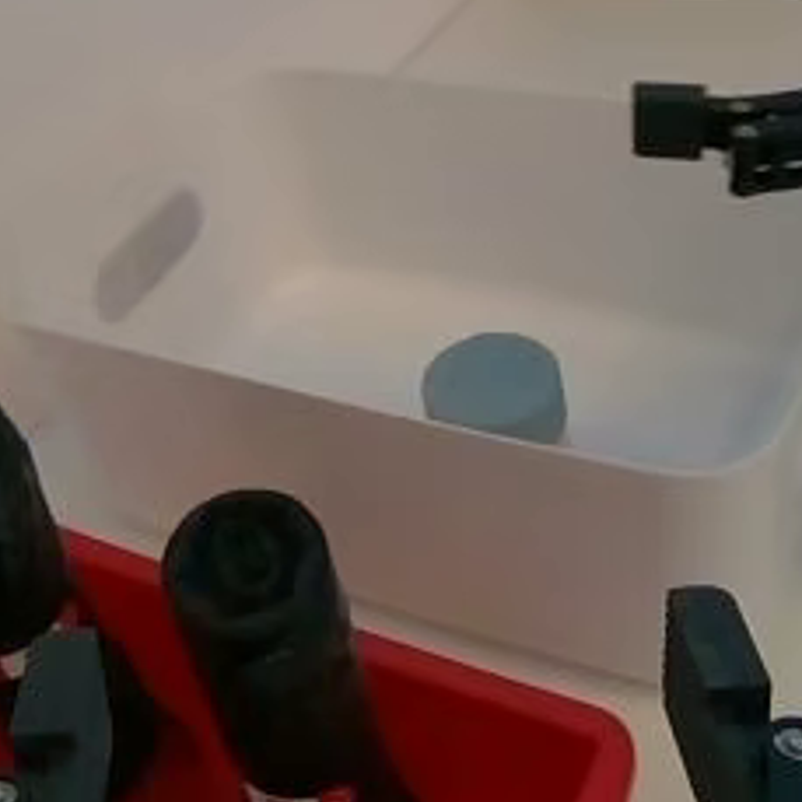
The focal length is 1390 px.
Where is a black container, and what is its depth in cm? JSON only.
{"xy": [246, 572], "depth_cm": 32.7}
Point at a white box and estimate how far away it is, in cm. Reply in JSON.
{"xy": [239, 306], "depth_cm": 65.7}
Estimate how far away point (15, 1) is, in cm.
58.4
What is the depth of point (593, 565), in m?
0.43
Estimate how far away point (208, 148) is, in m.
0.63
